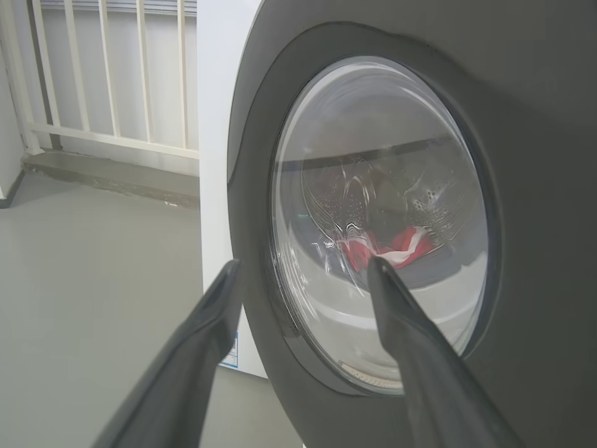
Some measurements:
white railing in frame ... Yep.
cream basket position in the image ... Not in frame.
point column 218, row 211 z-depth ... 50.8 centimetres.
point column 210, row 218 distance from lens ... 51.8 centimetres.
